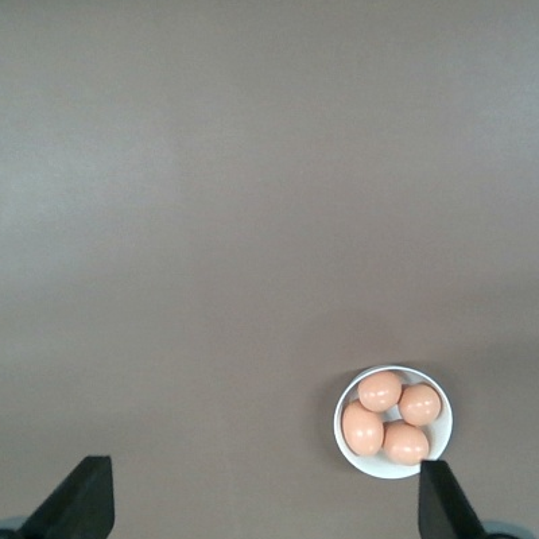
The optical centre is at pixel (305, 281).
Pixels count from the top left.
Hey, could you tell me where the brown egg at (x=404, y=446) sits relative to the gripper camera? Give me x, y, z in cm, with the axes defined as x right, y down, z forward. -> (9.9, 16.4, 51.5)
